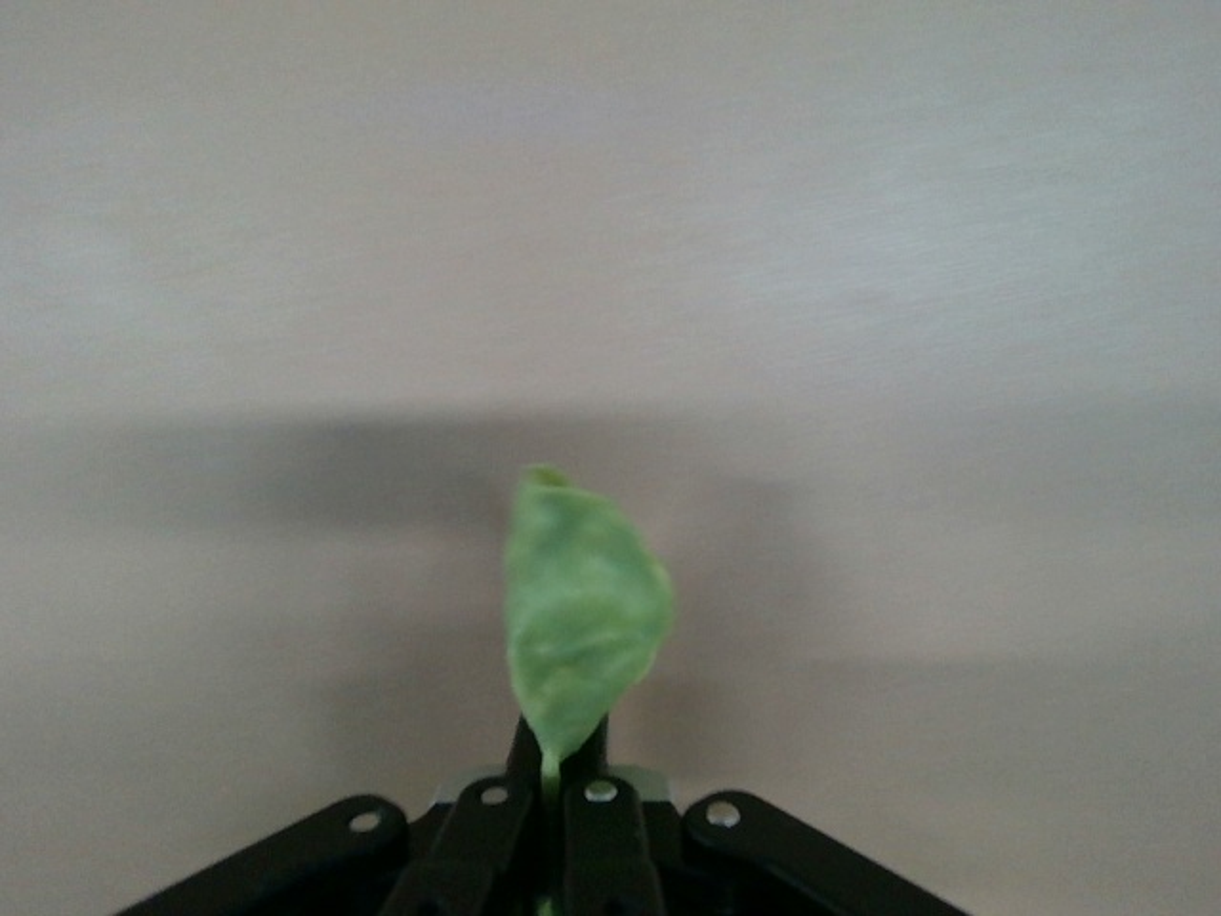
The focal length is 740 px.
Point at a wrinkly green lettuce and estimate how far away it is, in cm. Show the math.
Location: (586, 592)
Opposite edges: (589, 493), (589, 735)
Size in the image = 735 - 493 = 242 px
Actual size ≈ 4.7 cm
Depth = focal length * actual size / size in the image = 740 * 4.7 / 242 = 14.4 cm
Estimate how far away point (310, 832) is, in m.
0.106
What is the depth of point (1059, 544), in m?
0.184
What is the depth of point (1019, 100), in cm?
17.1
